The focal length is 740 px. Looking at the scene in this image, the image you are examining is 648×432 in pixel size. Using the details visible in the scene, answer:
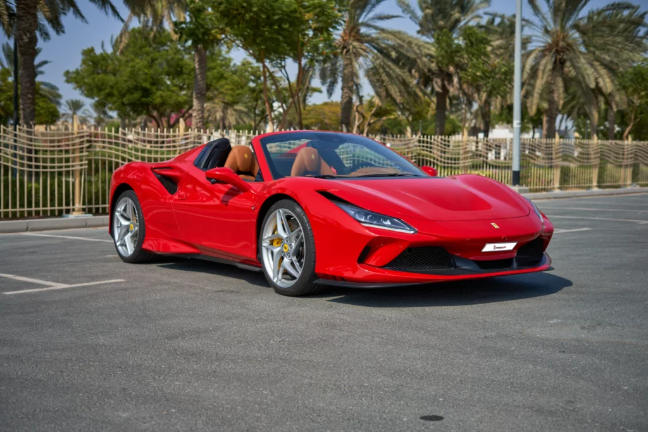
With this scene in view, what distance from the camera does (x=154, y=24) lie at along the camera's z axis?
3238 cm

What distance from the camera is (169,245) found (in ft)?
22.8

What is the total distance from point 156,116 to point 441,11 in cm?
2792

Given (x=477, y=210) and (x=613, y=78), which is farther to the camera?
(x=613, y=78)

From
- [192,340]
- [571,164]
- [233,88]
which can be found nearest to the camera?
[192,340]

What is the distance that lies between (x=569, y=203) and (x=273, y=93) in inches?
1525

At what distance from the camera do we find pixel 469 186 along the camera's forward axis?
5.89m

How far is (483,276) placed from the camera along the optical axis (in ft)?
16.8

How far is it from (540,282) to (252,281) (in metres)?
2.43

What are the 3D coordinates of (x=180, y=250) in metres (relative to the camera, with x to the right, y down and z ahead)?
(-1.33, 0.31, 6.83)

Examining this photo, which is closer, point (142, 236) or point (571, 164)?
point (142, 236)

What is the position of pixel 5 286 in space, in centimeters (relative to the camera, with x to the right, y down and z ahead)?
(-268, 60, 624)

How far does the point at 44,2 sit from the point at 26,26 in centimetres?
475

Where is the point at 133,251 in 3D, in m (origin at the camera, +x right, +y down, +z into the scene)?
(-1.93, 0.36, 7.50)

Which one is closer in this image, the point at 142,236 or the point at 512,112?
the point at 142,236

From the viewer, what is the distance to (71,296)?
5.72 m

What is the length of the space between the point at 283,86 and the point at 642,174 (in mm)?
31993

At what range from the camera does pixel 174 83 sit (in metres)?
47.8

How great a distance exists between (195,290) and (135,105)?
43.2 metres

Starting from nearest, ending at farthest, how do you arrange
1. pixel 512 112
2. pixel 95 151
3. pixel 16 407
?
pixel 16 407 → pixel 95 151 → pixel 512 112

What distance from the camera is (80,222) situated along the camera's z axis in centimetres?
1311

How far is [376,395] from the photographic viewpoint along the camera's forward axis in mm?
3234

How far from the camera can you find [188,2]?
2527cm
